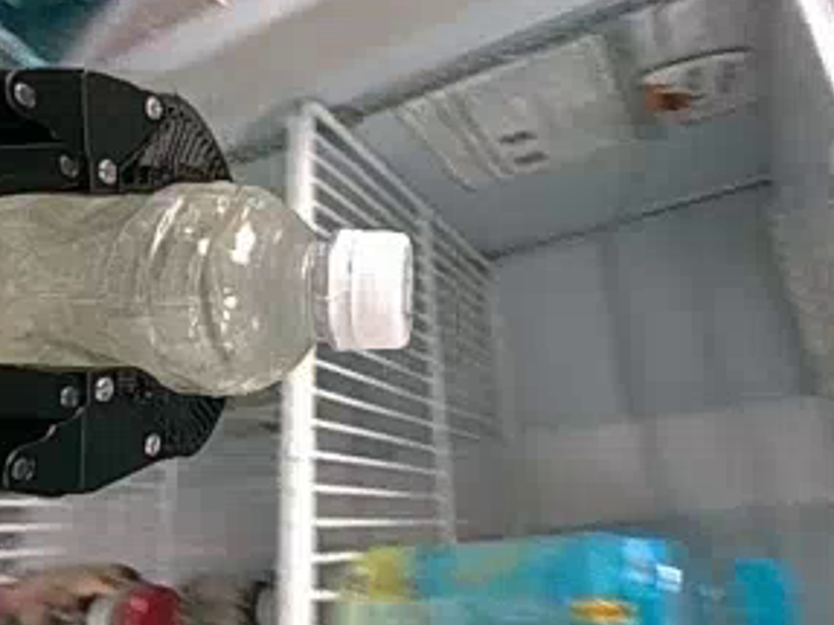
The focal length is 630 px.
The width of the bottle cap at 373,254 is 2 centimeters.
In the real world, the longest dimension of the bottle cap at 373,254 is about 3 centimeters.
